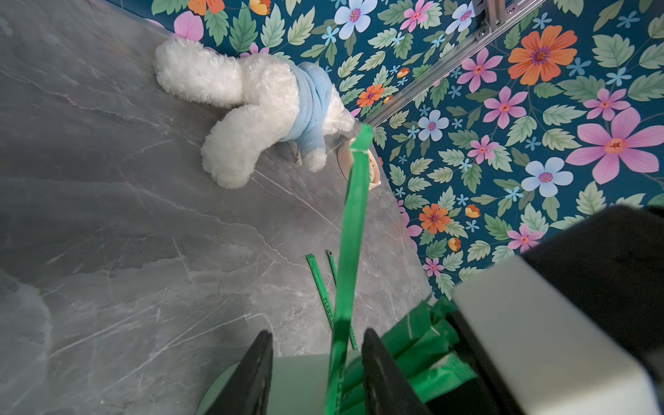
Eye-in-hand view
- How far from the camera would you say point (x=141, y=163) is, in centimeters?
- 25.0 cm
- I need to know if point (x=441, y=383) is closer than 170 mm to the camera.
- Yes
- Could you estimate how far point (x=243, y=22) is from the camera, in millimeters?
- 383 mm
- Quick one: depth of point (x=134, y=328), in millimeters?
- 196 mm
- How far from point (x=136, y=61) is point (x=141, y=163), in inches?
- 5.5 in
